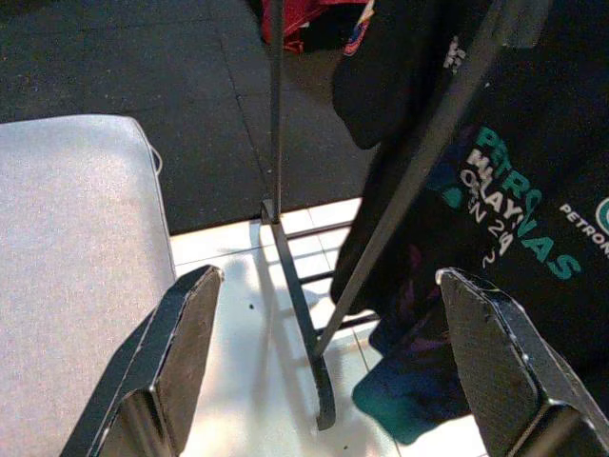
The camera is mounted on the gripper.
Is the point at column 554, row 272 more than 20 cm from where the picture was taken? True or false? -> true
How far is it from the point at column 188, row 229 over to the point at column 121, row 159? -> about 37.5 cm
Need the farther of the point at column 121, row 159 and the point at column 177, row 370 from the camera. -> the point at column 121, row 159
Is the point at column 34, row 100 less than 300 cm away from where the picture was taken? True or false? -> true
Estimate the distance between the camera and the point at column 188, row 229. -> about 97.5 cm
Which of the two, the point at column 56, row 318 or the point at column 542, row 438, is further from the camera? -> the point at column 56, row 318
